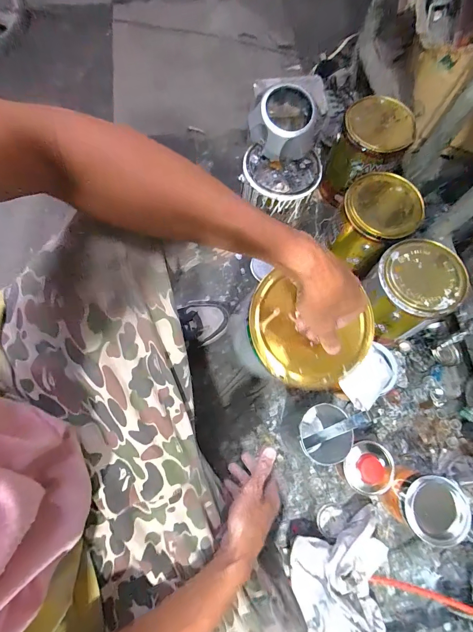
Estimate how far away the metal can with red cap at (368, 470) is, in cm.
66.0
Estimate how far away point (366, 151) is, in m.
0.719
